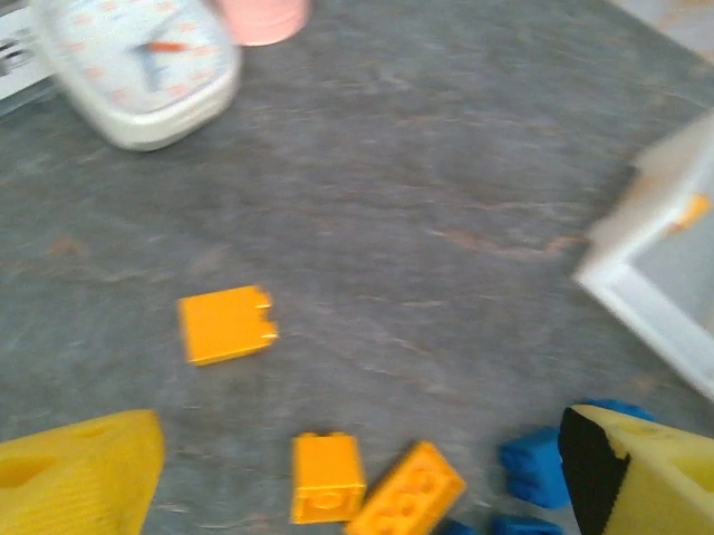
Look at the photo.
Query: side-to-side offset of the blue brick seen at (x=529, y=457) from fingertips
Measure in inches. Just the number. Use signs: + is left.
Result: -3.8
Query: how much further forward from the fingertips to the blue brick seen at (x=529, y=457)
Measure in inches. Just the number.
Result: 4.1
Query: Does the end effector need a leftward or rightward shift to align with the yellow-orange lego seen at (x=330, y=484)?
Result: left
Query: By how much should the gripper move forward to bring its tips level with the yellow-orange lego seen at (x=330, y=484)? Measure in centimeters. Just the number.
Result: 7.4
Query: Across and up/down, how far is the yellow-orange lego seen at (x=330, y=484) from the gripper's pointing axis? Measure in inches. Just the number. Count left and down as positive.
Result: (0.5, 4.4)
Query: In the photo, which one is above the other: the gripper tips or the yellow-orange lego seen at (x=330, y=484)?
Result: the gripper tips
